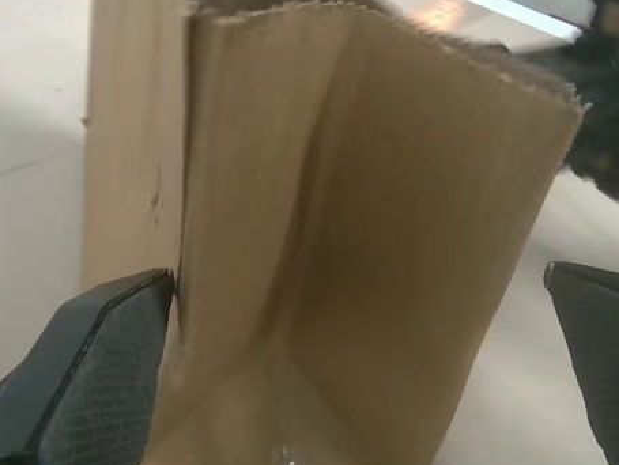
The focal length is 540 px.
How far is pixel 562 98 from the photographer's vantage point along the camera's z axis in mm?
93

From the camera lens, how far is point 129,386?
77 millimetres

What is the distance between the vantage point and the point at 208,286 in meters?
0.105

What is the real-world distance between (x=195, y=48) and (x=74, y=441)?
0.054m

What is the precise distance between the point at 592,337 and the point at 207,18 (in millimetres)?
78

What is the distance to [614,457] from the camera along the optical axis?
0.258 feet

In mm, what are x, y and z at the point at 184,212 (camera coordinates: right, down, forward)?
(-22, -3, 94)

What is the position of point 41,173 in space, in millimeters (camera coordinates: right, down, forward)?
(-132, -29, 265)

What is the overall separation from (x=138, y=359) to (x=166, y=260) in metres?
0.026

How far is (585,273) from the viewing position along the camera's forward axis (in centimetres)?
9.1

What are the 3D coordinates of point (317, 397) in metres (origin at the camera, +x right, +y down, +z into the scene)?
(0.003, 0.053, 0.170)

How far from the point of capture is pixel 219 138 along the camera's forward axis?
89 mm

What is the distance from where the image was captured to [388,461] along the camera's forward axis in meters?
0.162

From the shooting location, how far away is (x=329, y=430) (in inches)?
6.53

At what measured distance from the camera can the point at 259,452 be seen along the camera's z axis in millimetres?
157

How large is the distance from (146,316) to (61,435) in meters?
0.028
